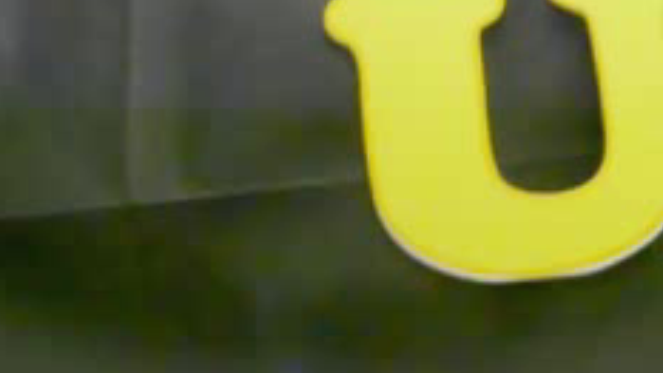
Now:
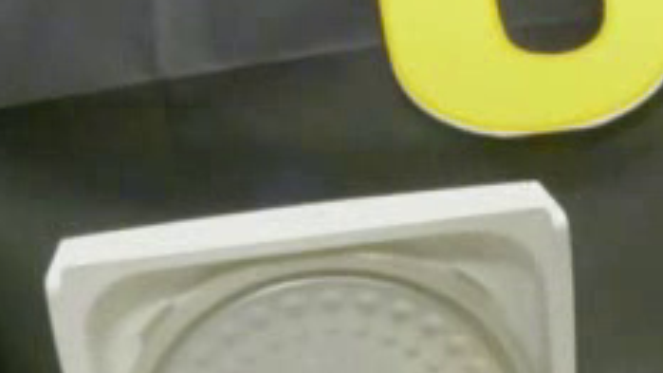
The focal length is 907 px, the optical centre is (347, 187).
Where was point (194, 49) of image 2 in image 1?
[167, 175]
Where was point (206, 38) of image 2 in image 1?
[180, 163]
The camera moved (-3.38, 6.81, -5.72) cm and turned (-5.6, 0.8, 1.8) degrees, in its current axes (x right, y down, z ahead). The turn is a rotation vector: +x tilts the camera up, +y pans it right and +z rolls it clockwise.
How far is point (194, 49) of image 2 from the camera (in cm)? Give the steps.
Same point in image 1: (167, 175)
Lens distortion: too large to triangulate
Depth by eye ≈ 100.8 cm
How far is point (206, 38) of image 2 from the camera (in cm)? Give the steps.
Same point in image 1: (180, 163)
Lens distortion: too large to triangulate
Depth by eye ≈ 100.5 cm
